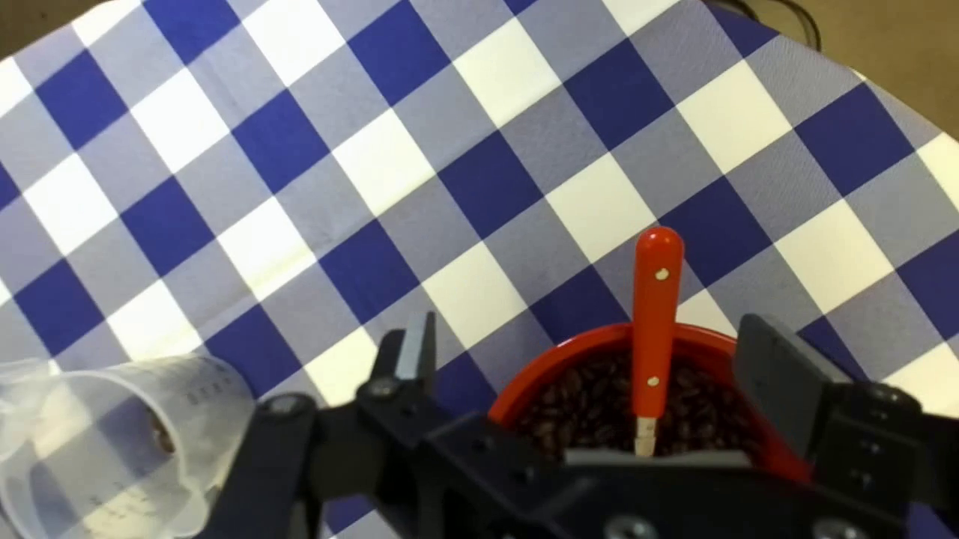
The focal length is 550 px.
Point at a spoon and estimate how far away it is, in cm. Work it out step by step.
Position in the image: (656, 322)
Edge pixels: (633, 339), (672, 342)
Size in pixels = sqrt((672 - 633)^2 + (342 - 339)^2) = 39 px
Real size: about 1.5 cm
Distance = focal length * real size / size in pixels = 550 * 1.5 / 39 = 21.2 cm
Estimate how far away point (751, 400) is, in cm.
15.3
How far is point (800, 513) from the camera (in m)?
0.08
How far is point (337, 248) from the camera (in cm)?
30.3
